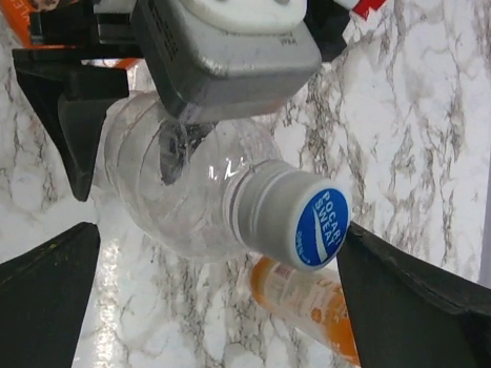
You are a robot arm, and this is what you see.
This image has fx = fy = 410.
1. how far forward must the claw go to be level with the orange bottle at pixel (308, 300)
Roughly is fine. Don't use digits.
Six centimetres.
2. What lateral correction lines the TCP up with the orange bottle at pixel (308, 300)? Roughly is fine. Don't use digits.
Seven centimetres right.
